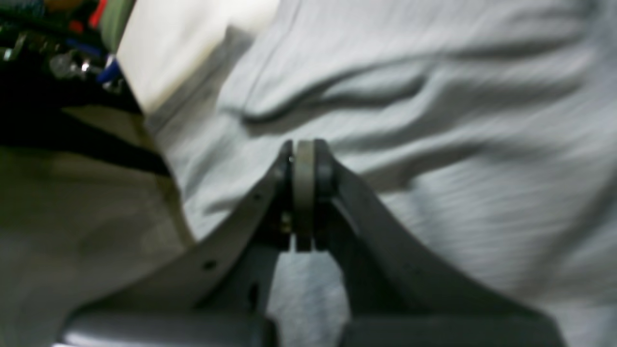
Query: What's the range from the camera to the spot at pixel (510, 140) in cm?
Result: Around 12.1 cm.
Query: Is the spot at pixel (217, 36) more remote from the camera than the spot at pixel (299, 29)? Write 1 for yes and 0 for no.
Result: 1
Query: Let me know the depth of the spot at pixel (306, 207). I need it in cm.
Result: 9.3 cm.
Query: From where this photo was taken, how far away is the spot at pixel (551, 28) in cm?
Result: 11.6 cm or so.
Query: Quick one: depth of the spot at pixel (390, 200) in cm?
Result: Roughly 14.9 cm from the viewpoint.
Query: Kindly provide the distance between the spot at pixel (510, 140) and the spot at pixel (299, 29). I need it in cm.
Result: approx 15.7 cm
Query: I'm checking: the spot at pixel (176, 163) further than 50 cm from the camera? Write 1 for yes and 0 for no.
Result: 0
